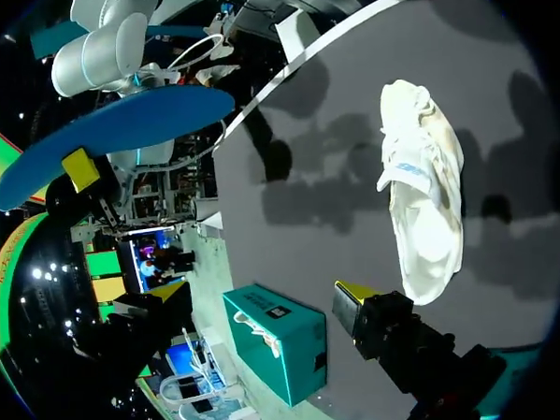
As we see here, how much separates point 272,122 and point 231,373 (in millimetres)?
5935

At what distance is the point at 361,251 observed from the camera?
34.8 centimetres

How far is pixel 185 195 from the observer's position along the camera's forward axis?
2.276m

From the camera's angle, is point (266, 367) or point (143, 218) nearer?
point (266, 367)

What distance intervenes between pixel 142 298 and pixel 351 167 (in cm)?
36.1

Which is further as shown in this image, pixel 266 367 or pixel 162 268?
pixel 162 268

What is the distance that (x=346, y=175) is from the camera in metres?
0.359

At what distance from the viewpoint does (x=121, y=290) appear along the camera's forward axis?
4.874 metres

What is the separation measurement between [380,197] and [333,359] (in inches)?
17.24

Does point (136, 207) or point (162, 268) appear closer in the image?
point (136, 207)

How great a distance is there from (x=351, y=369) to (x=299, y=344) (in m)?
0.170

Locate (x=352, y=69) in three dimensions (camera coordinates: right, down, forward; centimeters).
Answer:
(14.4, -27.2, 29.4)

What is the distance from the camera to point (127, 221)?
5.540ft

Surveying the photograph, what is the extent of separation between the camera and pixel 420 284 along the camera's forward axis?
0.545ft

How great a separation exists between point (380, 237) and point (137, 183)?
2315 mm

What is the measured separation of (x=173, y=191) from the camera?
205.3cm

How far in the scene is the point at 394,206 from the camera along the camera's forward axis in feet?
0.598

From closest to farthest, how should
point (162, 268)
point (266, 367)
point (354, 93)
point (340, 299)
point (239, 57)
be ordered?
point (340, 299), point (354, 93), point (266, 367), point (239, 57), point (162, 268)

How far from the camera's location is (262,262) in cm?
66.1

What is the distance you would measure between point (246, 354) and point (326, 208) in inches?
26.47

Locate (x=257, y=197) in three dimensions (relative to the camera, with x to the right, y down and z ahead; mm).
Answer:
(-72, -39, 637)

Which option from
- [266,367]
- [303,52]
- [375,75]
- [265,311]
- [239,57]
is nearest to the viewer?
[375,75]

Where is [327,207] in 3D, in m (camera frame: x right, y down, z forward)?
(0.100, -0.006, 0.407)
